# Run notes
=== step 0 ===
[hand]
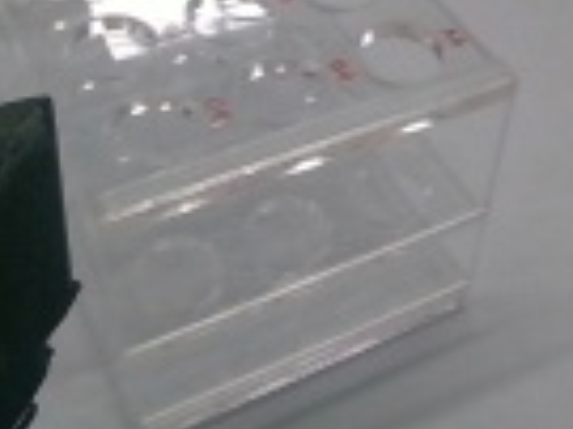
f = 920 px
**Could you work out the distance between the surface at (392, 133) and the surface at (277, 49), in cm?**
2.9 cm

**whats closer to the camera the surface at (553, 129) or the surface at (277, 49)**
The surface at (277, 49), it seems.

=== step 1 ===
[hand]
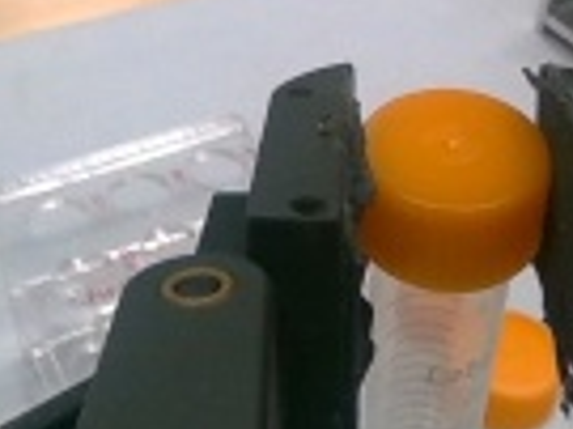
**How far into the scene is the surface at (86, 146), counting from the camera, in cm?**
38.3 cm or so.

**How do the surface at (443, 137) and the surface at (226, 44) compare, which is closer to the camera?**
The surface at (443, 137) is closer to the camera.

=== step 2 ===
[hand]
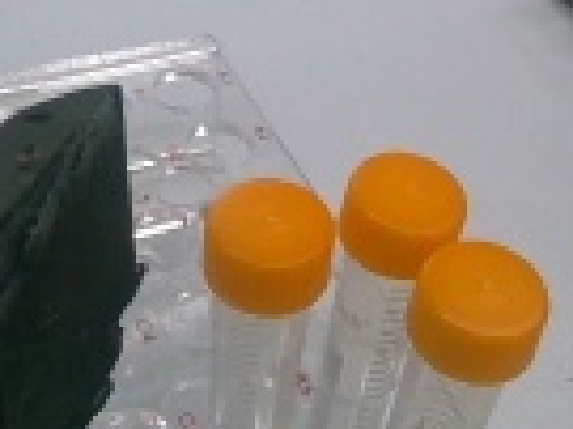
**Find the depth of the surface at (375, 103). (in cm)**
Approximately 36.1 cm.

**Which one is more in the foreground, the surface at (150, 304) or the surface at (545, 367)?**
The surface at (150, 304) sits closer.

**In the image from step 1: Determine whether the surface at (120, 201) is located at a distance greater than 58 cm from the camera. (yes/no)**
no

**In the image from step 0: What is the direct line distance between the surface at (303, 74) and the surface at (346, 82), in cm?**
Best guess: 0.8 cm.

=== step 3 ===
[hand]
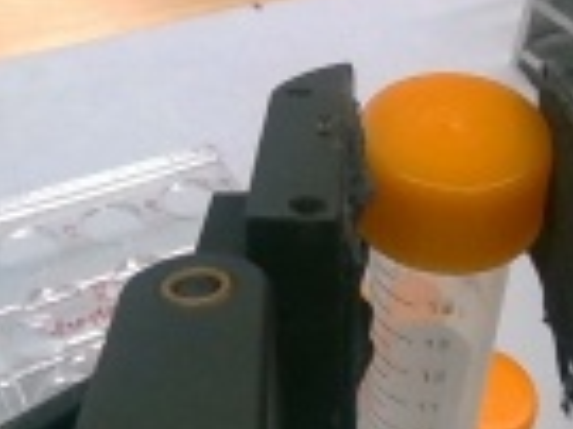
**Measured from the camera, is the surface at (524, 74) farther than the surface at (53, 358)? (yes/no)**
yes

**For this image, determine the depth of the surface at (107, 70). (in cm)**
About 43.6 cm.

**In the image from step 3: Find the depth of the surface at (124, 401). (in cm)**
6.2 cm, roughly.

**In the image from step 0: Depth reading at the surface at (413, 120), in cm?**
It's about 16.1 cm away.

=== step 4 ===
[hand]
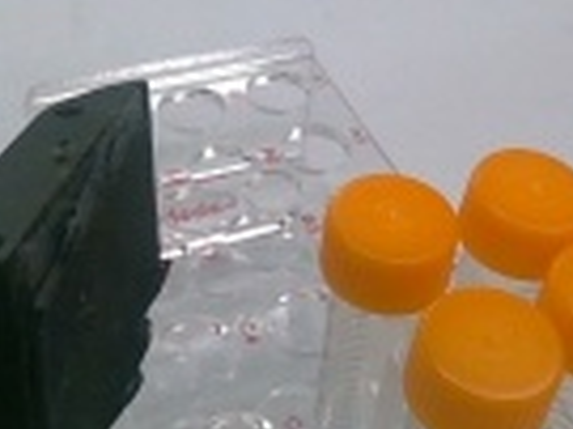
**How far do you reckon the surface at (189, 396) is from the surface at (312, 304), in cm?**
Somewhere around 3.3 cm.

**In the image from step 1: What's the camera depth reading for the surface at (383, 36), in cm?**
Estimated at 44.8 cm.

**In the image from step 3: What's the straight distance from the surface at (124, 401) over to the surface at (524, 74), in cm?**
42.3 cm or so.

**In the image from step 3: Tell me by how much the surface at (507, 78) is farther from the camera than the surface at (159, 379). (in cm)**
I'd say 38.6 cm.

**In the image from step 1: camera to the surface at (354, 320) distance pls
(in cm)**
Roughly 8.1 cm from the viewpoint.

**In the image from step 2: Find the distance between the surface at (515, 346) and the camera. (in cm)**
That's 13.8 cm.

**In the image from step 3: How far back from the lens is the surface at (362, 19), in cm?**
Approximately 48.5 cm.

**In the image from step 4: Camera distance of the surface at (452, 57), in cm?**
The surface at (452, 57) sits about 38.0 cm away.

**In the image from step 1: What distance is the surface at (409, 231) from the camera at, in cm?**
I'd estimate 9.5 cm.

